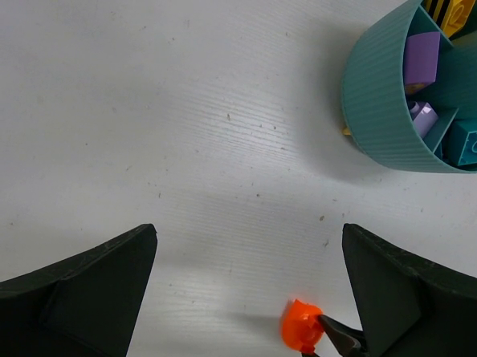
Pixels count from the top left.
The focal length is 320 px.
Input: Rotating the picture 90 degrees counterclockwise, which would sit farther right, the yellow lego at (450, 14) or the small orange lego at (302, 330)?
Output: the small orange lego
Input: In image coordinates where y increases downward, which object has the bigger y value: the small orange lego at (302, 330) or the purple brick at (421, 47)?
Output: the small orange lego
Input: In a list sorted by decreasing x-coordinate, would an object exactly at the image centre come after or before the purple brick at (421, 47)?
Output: after
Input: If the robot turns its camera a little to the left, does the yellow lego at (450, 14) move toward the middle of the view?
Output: no
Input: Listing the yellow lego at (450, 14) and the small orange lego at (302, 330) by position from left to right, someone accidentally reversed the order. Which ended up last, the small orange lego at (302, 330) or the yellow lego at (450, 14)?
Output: the small orange lego
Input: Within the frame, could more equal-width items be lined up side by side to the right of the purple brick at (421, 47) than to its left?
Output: no
